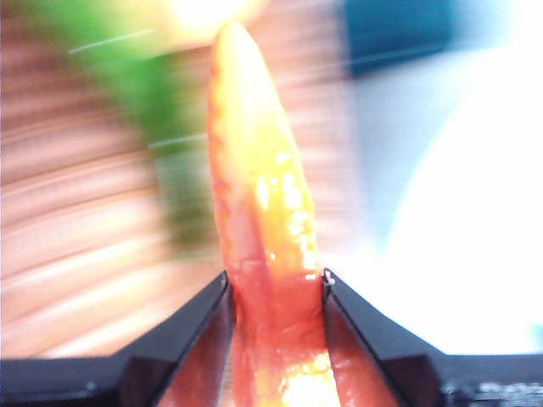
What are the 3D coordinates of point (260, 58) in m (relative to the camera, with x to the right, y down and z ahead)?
(-0.006, -0.046, 0.123)

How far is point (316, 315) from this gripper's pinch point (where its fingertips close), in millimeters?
13

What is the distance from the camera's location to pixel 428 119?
34.3cm

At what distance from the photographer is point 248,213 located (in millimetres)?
115

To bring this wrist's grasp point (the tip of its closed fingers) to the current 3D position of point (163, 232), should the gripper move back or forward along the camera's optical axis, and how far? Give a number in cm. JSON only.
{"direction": "forward", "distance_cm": 9.7}

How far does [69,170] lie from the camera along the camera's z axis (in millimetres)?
195

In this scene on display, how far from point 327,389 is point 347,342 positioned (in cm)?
2.2

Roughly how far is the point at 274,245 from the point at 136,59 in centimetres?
13.1

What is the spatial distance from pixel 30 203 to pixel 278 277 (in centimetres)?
14.3

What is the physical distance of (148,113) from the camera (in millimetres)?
202

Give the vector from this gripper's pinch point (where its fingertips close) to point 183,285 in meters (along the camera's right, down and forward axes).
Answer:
(-0.057, 0.019, 0.106)

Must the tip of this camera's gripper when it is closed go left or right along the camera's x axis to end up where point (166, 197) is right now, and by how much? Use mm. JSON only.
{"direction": "left", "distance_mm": 63}

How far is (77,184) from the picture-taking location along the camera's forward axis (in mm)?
197

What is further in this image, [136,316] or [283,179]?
[136,316]

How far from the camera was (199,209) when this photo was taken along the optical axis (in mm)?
224

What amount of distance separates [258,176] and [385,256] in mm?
241

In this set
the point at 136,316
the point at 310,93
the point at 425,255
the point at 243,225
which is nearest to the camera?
the point at 243,225

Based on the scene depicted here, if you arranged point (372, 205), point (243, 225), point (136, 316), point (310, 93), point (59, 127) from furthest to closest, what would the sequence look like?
point (372, 205) → point (310, 93) → point (136, 316) → point (59, 127) → point (243, 225)

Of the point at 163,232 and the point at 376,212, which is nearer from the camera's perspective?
the point at 163,232

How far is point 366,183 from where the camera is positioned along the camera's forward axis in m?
0.314

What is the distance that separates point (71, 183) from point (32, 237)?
0.104ft

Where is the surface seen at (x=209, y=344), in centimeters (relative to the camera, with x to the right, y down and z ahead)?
(-1.8, 3.7, 10.2)

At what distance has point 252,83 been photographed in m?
0.118

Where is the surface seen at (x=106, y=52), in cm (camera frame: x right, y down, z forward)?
(-8.2, -7.3, 18.6)

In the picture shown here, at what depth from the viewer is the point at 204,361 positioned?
0.327ft

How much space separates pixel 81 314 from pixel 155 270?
4.2 cm

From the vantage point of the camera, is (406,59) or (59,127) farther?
(406,59)
